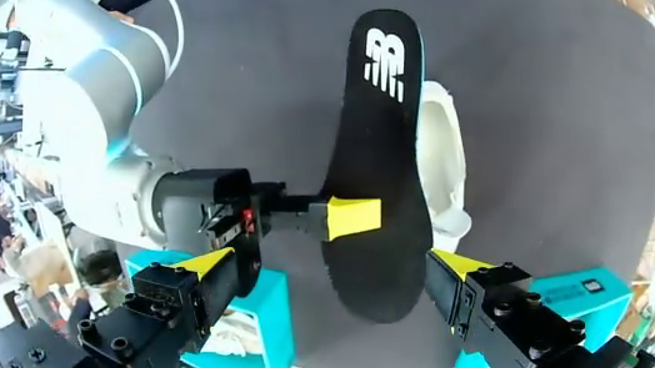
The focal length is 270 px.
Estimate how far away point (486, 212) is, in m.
0.399
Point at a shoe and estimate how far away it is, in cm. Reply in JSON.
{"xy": [439, 144], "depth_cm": 33.4}
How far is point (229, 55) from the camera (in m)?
0.466
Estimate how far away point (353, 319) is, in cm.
47.6
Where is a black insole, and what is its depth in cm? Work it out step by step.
Position in the image: (375, 266)
Edge pixels: (330, 166), (416, 166)
Size in pixels = 416 - 330 = 86 px
Real size ≈ 5.8 cm
Distance = focal length * real size / size in pixels = 270 * 5.8 / 86 = 18.2 cm
